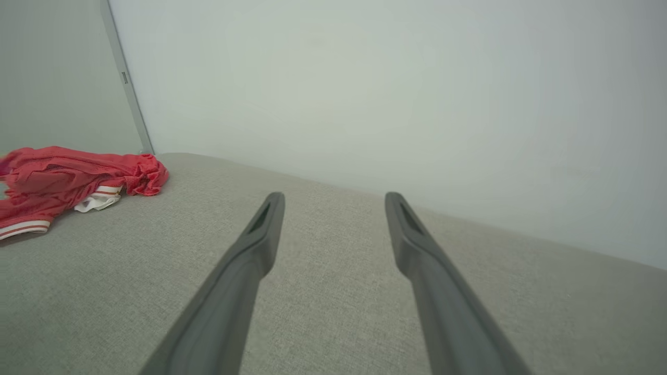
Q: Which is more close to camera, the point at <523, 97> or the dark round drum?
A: Not visible
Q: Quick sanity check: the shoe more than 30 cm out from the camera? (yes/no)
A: No shoe in this image
